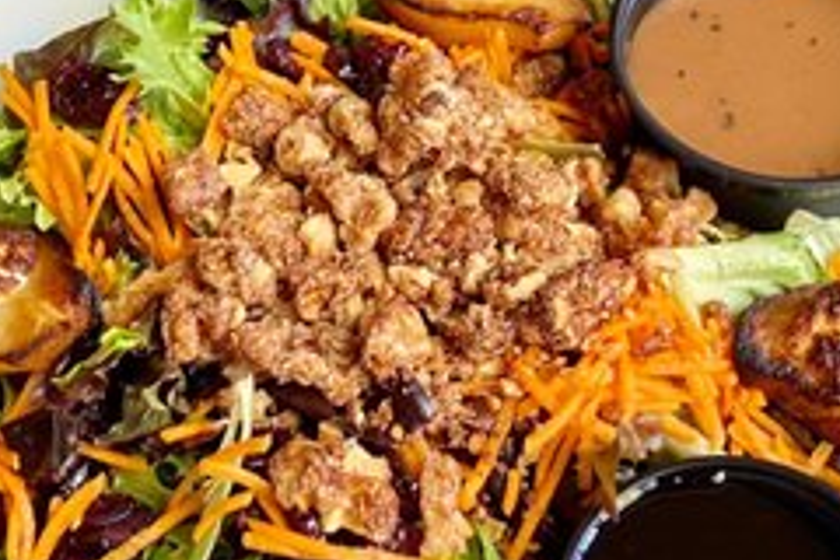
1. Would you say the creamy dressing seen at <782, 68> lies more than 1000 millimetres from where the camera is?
No
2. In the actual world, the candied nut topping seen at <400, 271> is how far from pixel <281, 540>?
Roughly 65 millimetres
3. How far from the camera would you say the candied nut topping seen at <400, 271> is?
Roughly 486 millimetres
